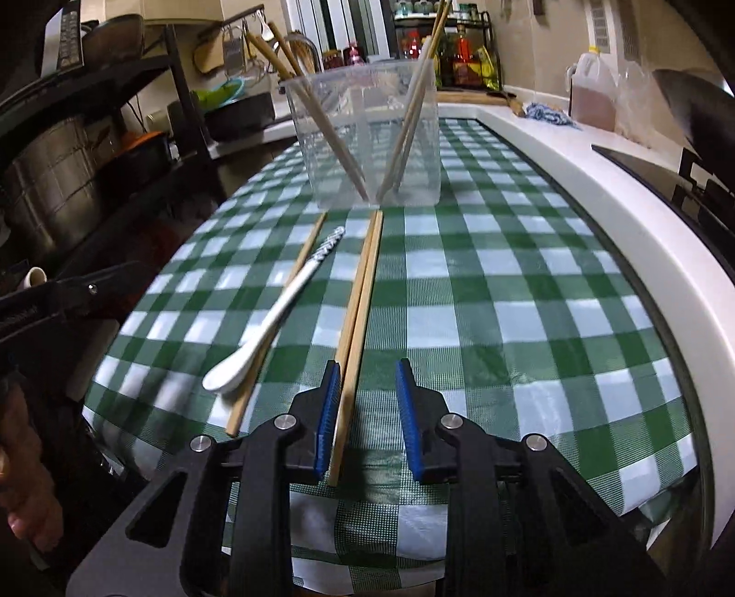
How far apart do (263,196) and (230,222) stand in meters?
0.073

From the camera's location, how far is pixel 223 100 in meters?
0.864

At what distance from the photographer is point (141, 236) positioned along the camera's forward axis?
1.910 feet

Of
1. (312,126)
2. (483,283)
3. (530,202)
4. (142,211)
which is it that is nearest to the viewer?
(483,283)

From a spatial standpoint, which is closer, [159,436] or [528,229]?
[159,436]

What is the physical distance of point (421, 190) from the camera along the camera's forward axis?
27.7 cm

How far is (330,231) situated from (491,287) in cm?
15.8

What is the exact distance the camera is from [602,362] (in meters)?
0.126

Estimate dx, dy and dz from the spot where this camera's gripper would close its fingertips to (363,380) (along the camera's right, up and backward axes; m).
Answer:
(-0.004, -0.007, -0.021)

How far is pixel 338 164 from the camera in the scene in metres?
0.273

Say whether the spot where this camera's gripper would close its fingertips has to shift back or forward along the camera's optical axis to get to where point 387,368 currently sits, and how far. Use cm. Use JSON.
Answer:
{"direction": "forward", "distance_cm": 2.5}

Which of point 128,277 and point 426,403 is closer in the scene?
point 426,403

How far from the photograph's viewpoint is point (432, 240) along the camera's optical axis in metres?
0.233

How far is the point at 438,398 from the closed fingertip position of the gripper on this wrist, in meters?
0.043

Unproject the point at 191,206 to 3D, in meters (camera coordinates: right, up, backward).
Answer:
(-0.624, 0.335, -0.821)

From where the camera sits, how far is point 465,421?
3.02 inches

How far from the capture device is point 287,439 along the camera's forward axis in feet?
0.232

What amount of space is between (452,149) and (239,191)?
0.382 metres

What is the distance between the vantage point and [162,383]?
0.163 meters

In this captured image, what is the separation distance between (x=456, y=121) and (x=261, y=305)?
2.281 ft

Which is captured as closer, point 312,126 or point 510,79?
point 312,126

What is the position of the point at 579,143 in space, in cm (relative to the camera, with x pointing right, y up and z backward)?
(32.9, 24.5, -29.3)

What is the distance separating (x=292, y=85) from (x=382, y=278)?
8.36 inches

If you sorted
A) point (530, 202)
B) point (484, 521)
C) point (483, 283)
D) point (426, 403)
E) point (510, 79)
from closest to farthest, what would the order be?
point (484, 521)
point (426, 403)
point (483, 283)
point (530, 202)
point (510, 79)

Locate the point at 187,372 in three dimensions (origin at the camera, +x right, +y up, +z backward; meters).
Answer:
(-0.130, -0.052, -0.169)

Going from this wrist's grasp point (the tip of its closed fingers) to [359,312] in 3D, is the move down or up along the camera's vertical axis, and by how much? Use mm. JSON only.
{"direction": "up", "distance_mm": 29}

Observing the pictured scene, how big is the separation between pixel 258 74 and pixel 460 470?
1523 mm
